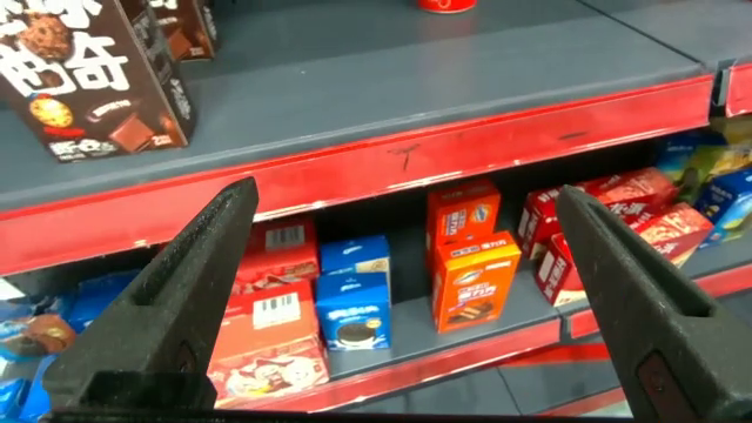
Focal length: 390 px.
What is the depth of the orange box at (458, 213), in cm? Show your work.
Physical span ≈ 12.0 cm
Edge pixels: (427, 233), (497, 190)
Apparent span = √((497 − 427)² + (233 − 190)²) = 82 px
Depth = focal length × physical span / apparent span = 390 × 12.0 / 82 = 57.1 cm
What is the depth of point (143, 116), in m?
0.25
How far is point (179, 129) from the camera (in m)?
0.26
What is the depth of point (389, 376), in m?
0.57
